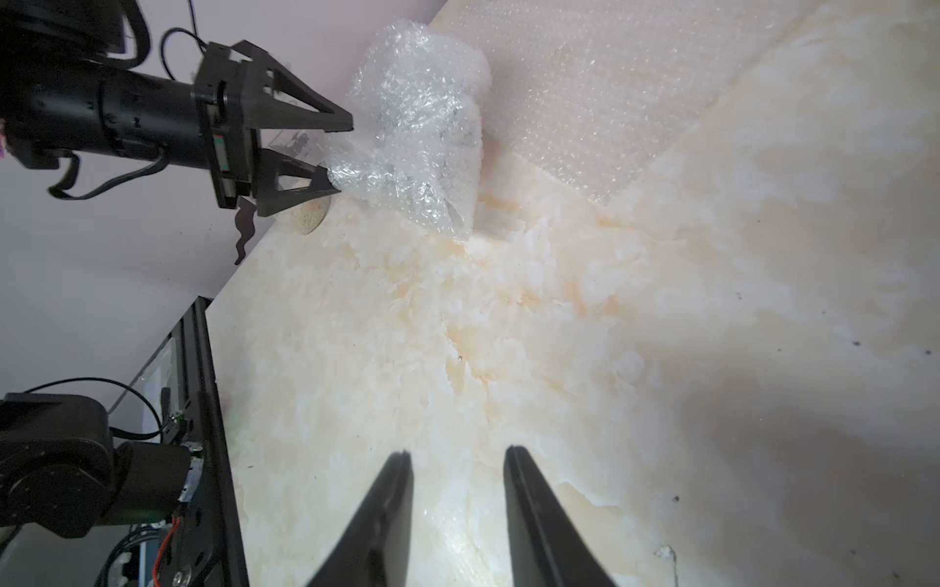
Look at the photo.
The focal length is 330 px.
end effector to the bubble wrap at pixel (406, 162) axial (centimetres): 22
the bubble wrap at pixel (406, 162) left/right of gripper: left
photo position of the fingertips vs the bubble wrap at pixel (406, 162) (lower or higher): lower
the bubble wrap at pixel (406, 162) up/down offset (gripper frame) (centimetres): up: 5
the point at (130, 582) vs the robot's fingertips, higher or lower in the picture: lower
